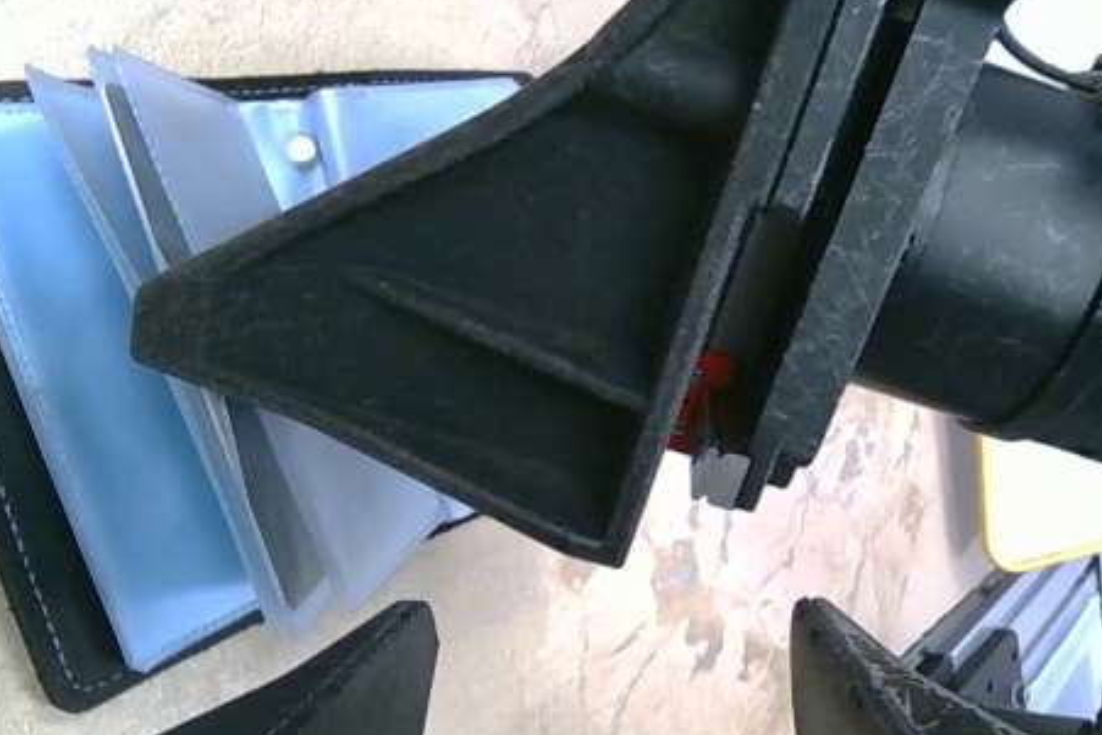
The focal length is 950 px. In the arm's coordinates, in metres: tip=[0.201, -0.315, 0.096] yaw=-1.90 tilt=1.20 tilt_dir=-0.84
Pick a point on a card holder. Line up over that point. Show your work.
Card holder: pixel (108, 611)
Spot straight below the gripper: (305, 608)
Gap right in the image ≈ -0.044 m
Gap up in the image ≈ 0.001 m
Image right, in the arm's axes = (cos(yaw), sin(yaw)) = (cos(-1.90), sin(-1.90)) = (-0.323, -0.946)
Image up, in the arm's axes = (-sin(yaw), cos(yaw)) = (0.946, -0.323)
Move = gap right * image right + gap up * image up = -0.044 * (-0.323, -0.946) + 0.001 * (0.946, -0.323) = (0.015, 0.041) m
New position = tip + move = (0.201, -0.315) + (0.015, 0.041) = (0.216, -0.274) m
Length of the move = sqrt(0.015^2 + 0.041^2) = 0.044 m
Lined up before the move (within 0.02 m)? 0.044 >= 0.02, so no
